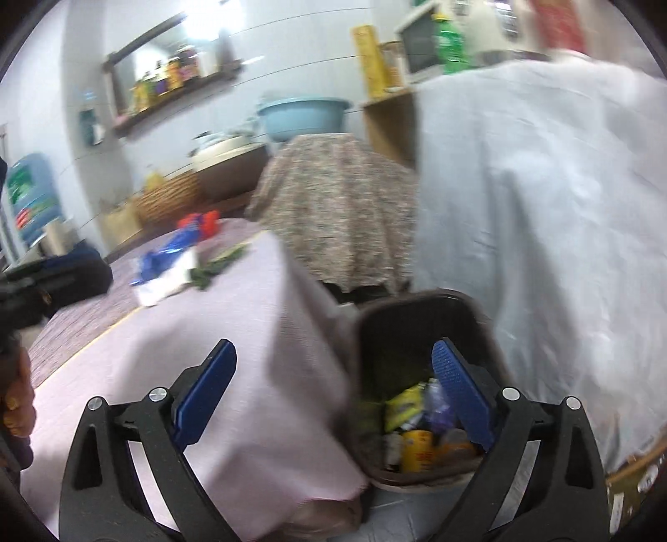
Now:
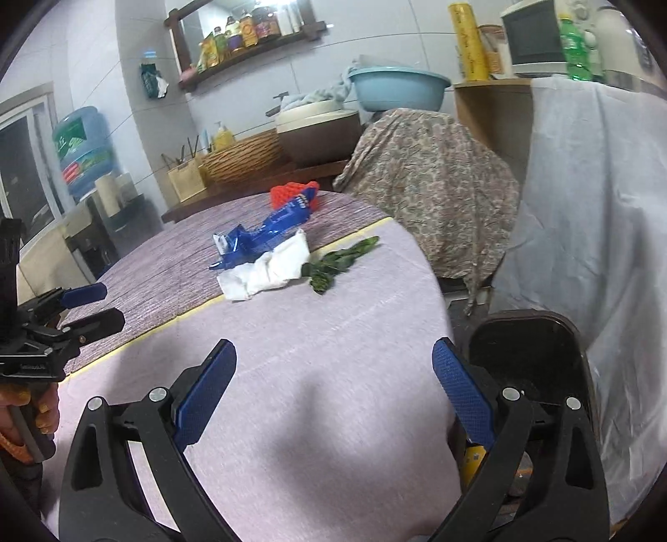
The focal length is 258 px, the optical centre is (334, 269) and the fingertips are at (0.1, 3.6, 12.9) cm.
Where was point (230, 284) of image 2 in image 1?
[144, 294]
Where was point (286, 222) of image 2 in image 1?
[184, 242]
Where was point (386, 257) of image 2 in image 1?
[253, 258]
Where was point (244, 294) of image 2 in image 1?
[154, 300]
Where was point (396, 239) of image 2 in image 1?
[264, 244]
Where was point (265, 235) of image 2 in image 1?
[169, 254]
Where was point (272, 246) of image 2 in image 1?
[174, 261]
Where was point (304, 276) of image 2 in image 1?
[193, 280]
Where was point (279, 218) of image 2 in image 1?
[178, 239]
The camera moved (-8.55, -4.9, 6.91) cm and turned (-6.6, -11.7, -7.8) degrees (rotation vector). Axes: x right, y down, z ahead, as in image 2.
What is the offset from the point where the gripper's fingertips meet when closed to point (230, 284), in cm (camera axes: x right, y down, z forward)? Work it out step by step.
Match in image 1: (144, 294)
Lens distortion: large, but it mostly cancels out here
Corrected for the turn = (144, 294) rotated by (6.6, 11.7, 7.8) degrees = (216, 243)
Disparity in y = 243 - 284 = -41 px
Pixels from centre = 243 - 269 = -26 px
Depth = (focal length * move down - pixels from centre * move ahead) / disparity = (258 * (-4.9) - (-26) * 6.91) / (-41) = (-1264.2 - (-179.66)) / (-41) = -1084.54 / (-41) = 26.5 cm
Right of the camera: about -11.3 cm
Down from the camera: about 1.6 cm
Offset = (right, down, depth) - fingertips = (-11.3, 1.6, 26.5) - (0.1, 3.6, 12.9) = (-11.4, -2.0, 13.6) cm
Would the fingertips close on that exact spot? no
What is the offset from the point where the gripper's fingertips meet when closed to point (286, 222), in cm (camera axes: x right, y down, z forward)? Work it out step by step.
Match in image 1: (184, 242)
Lens distortion: too large to triangulate
Estimated depth: about 27.9 cm
Right of the camera: about -5.3 cm
Down from the camera: about -5.3 cm
Offset = (right, down, depth) - fingertips = (-5.3, -5.3, 27.9) - (0.1, 3.6, 12.9) = (-5.4, -8.9, 15.0) cm
Would the fingertips close on that exact spot? no
